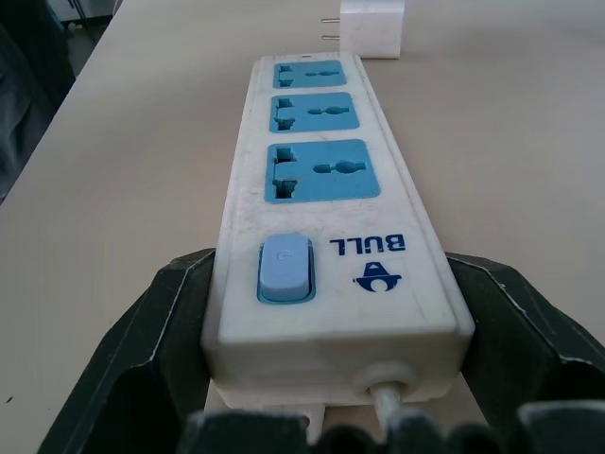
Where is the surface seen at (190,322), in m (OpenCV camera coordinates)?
(-0.020, 0.018, 0.069)

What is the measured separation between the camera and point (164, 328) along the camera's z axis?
0.201ft

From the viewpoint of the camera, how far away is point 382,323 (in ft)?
0.232

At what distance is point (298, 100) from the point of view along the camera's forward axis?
14.9cm

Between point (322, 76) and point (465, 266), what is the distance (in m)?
0.120

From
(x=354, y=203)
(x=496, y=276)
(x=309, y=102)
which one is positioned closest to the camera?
(x=496, y=276)

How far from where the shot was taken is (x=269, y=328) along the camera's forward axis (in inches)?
2.81

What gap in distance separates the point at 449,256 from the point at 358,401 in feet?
0.127

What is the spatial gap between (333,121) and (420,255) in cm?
7.1

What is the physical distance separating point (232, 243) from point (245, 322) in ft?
0.077

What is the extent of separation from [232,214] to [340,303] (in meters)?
0.040

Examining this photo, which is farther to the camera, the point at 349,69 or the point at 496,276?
the point at 349,69

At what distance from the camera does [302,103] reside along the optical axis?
0.147m

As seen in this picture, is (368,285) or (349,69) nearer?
(368,285)

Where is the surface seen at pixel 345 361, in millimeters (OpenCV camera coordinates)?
(9, 27, 73)

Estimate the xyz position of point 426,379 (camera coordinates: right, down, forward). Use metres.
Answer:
(0.027, 0.032, 0.078)

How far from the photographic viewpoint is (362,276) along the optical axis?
0.260 ft

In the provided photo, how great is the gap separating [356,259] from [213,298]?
32 millimetres

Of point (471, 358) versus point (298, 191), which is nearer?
point (471, 358)

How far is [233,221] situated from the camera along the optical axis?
0.097 meters

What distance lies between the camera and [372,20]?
225 millimetres

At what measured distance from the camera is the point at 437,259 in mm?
82

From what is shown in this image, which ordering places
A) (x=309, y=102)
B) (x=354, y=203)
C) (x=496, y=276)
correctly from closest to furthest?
(x=496, y=276) < (x=354, y=203) < (x=309, y=102)
